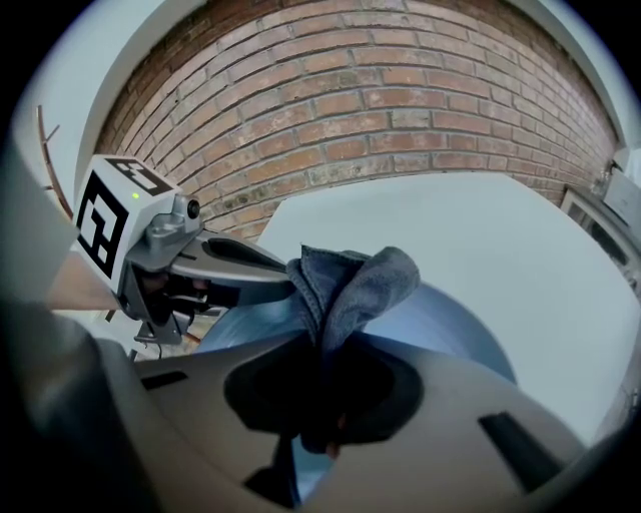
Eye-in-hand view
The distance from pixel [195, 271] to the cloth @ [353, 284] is 0.105 m.
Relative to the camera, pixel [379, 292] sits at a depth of 0.098 m.
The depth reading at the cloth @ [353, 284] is 0.099 m.
